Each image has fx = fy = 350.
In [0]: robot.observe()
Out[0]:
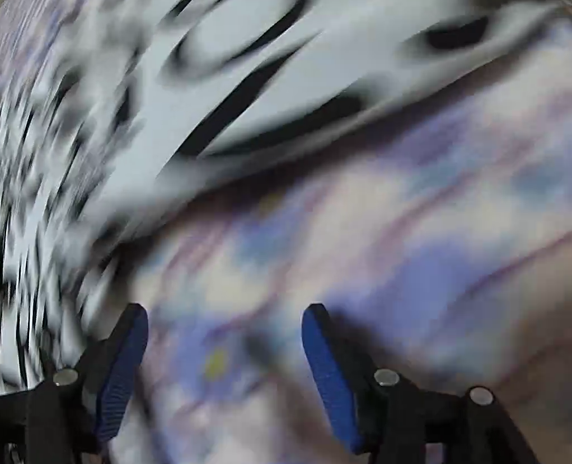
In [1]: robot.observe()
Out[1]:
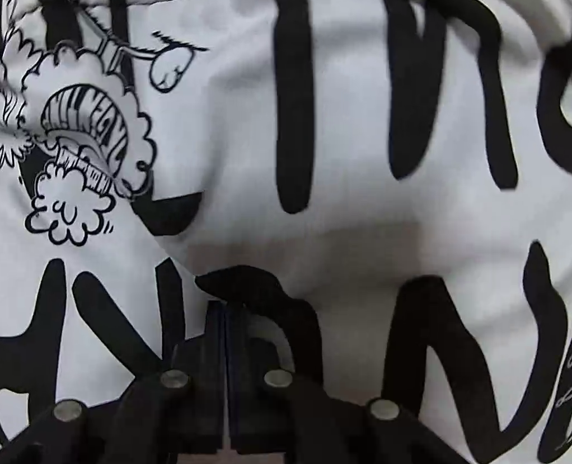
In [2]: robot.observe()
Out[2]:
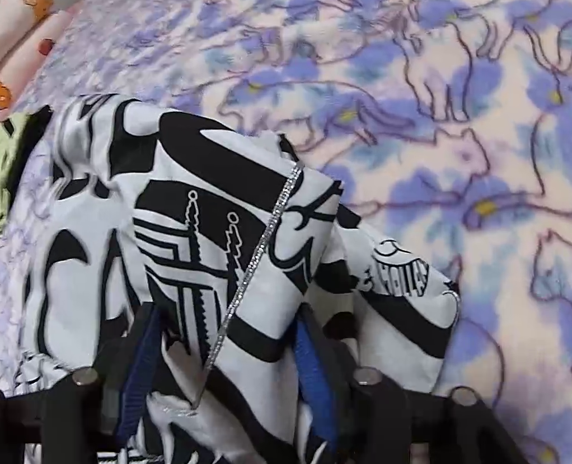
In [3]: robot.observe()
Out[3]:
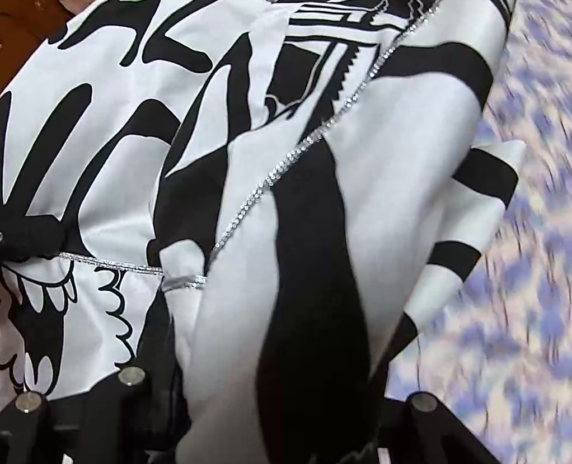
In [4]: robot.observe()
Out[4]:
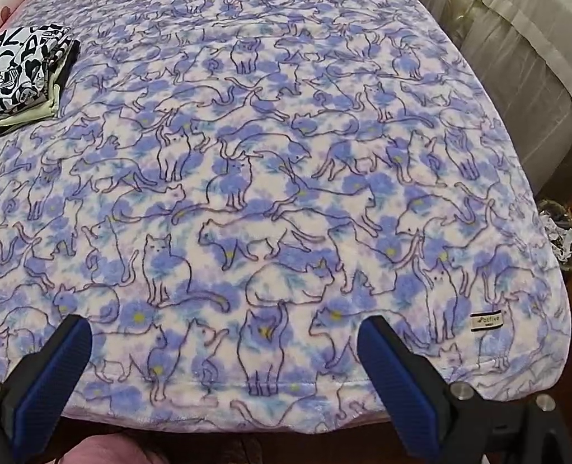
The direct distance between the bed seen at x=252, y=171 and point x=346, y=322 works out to 27.8 cm.
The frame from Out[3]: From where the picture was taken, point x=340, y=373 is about 6.4 cm away.
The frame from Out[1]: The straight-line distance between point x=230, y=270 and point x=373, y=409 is 7.4 cm.
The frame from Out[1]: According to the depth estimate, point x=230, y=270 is 12.5 cm from the camera.
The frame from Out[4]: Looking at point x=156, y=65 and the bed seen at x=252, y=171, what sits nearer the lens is the bed seen at x=252, y=171.
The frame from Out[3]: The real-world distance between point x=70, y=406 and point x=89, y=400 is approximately 0.8 cm.
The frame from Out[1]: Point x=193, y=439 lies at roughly 6.4 cm from the camera.
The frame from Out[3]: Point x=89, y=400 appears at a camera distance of 6.4 cm.
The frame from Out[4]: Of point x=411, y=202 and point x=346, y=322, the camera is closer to point x=346, y=322.
